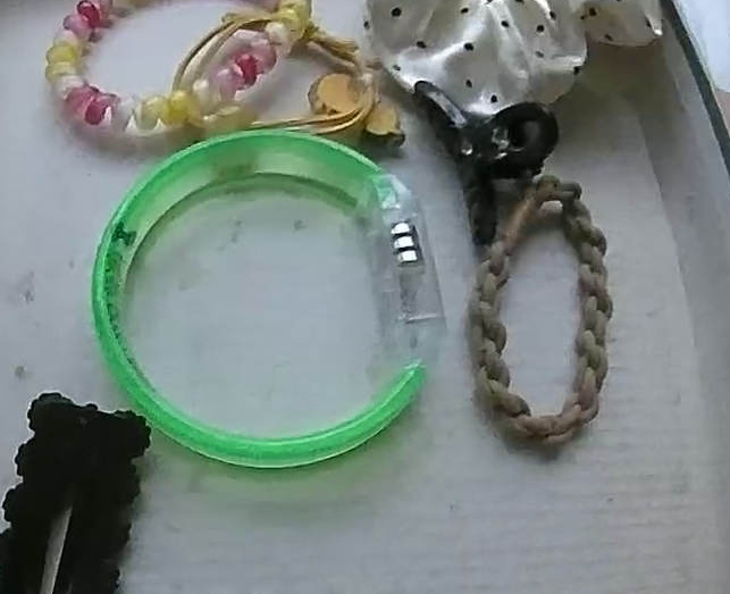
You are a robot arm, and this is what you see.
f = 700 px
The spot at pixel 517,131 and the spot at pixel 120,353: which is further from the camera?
The spot at pixel 517,131
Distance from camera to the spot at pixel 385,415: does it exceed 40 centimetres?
No
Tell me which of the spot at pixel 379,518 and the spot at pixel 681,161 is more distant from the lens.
The spot at pixel 681,161
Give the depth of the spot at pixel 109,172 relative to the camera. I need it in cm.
16.6 centimetres
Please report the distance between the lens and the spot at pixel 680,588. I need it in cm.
15.5 centimetres
